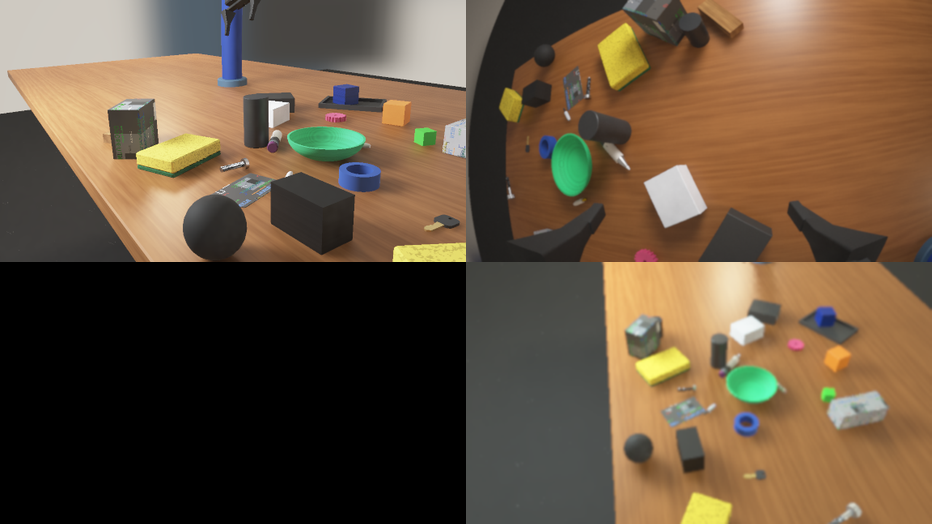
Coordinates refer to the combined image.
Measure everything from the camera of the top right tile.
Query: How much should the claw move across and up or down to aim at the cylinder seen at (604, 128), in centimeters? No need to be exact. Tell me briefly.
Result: Approximately 12 centimeters left and 1 centimeter up.
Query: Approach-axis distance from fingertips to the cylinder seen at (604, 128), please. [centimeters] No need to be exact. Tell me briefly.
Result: The cylinder seen at (604, 128) is 17 centimeters ahead.
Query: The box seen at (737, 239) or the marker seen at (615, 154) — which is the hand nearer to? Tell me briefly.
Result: The box sits closer.
